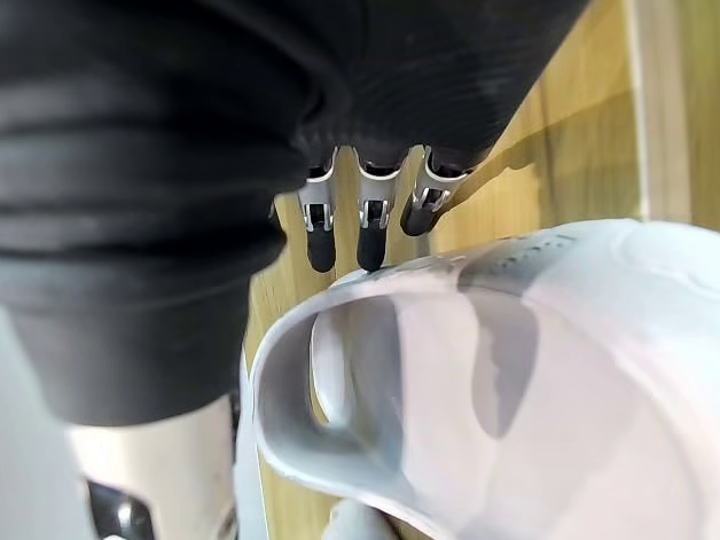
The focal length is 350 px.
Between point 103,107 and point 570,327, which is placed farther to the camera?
point 570,327

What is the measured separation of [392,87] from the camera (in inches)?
2.51

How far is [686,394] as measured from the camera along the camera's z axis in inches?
3.24

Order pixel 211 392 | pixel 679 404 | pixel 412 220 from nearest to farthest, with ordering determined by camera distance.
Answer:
pixel 211 392 → pixel 679 404 → pixel 412 220

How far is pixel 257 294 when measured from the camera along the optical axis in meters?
0.28

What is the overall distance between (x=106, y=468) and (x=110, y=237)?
0.125 ft

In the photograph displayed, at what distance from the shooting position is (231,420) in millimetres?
66

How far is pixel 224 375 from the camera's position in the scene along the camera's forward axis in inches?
2.39

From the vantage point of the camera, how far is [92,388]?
0.05 m

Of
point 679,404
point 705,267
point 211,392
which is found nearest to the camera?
point 211,392

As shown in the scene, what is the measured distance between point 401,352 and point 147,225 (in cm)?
13.4

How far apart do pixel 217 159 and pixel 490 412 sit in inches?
5.53

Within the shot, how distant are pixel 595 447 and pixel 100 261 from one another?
0.15 metres

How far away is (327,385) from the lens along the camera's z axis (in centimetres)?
19.3

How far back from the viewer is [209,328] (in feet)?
0.18

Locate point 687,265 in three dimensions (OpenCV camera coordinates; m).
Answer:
(0.097, -0.001, 0.106)

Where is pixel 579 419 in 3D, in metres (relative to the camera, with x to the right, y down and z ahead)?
(0.077, 0.053, 0.123)

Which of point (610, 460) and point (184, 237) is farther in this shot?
point (610, 460)

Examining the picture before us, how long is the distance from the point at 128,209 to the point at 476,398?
14.0cm

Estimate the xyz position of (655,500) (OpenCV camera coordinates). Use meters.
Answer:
(0.096, 0.075, 0.111)

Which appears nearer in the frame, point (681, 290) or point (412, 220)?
point (681, 290)

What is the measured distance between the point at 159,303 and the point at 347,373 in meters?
0.15

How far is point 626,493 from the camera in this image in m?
0.12
